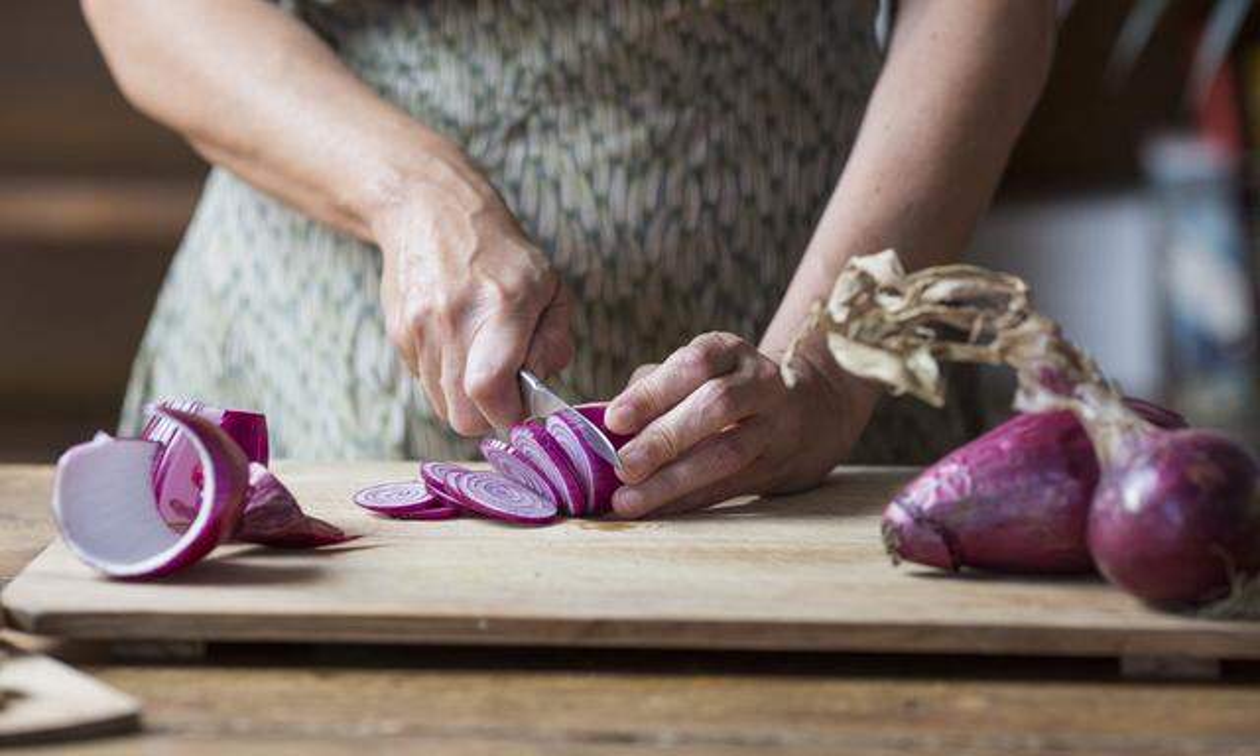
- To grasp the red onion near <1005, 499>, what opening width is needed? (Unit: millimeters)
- roughly 53 millimeters
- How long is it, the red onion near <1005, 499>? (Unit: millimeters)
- roughly 117 millimeters
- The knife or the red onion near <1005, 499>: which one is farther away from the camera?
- the knife
